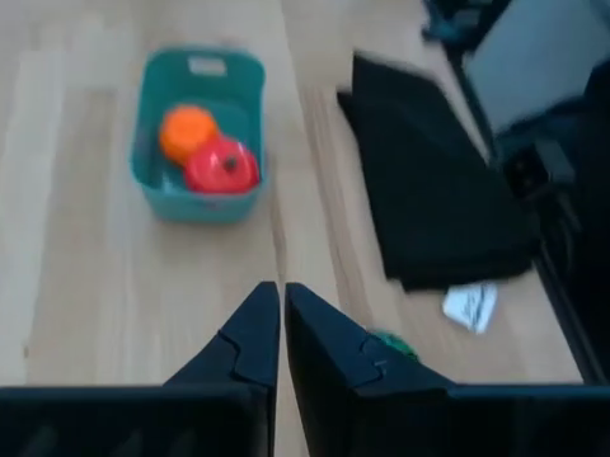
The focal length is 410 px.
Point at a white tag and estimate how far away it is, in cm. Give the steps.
Location: (468, 306)
Edge pixels: (470, 284), (470, 330)
Span in pixels = 330 − 284 = 46 px
Physical span ≈ 3.7 cm
Depth = focal length × physical span ÷ span in pixels = 410 × 3.7 ÷ 46 = 33.0 cm
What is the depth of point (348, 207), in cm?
36.3
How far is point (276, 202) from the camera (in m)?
0.358
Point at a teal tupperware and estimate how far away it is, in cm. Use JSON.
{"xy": [206, 76], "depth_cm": 36.8}
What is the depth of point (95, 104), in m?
0.386
